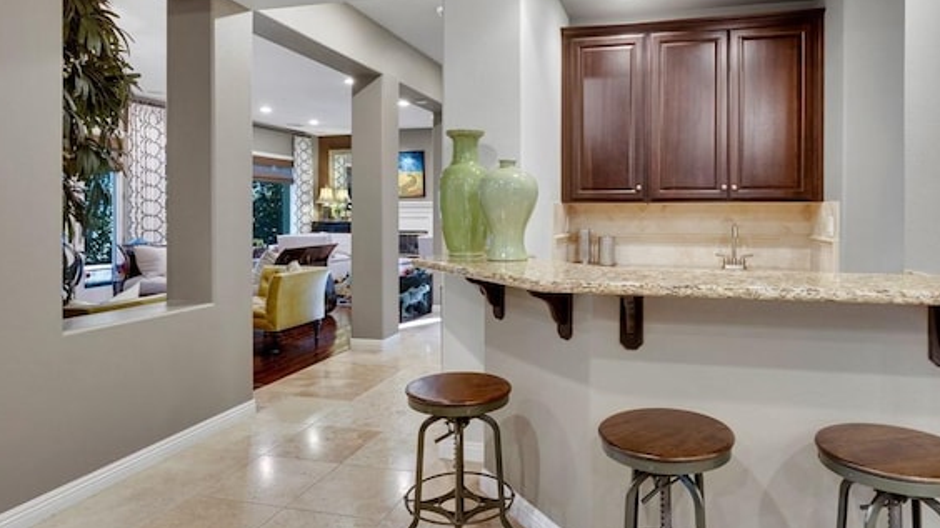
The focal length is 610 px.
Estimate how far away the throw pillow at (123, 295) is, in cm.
578.1
